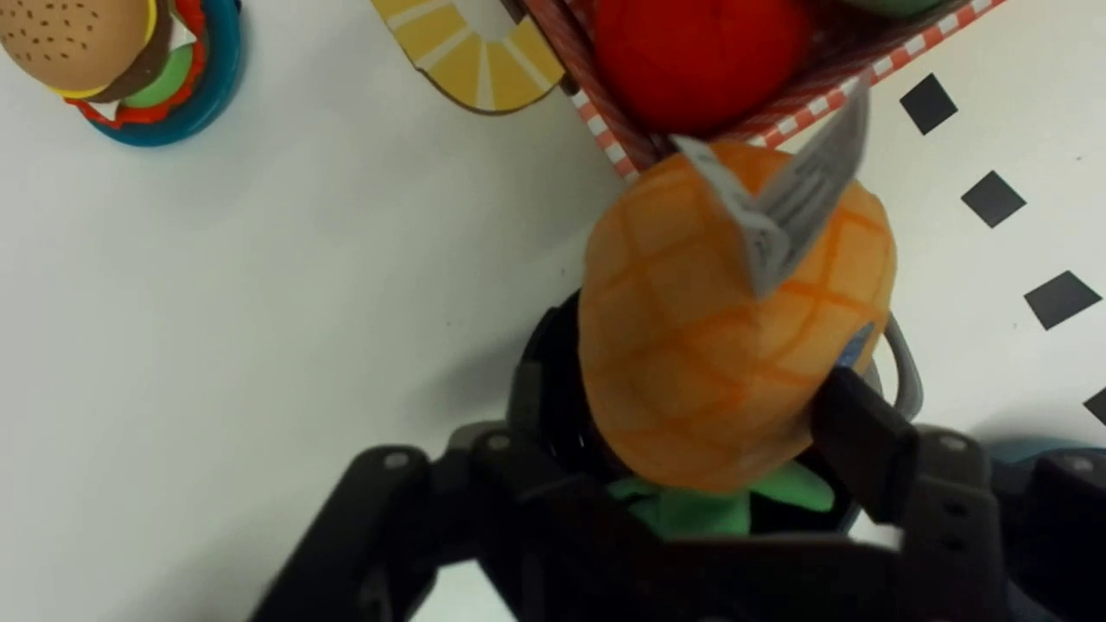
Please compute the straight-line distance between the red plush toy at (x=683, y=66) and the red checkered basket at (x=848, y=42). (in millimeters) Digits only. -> 66
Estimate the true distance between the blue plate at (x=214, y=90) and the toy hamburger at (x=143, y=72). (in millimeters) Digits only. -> 30
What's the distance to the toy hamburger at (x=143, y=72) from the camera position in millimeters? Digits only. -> 278
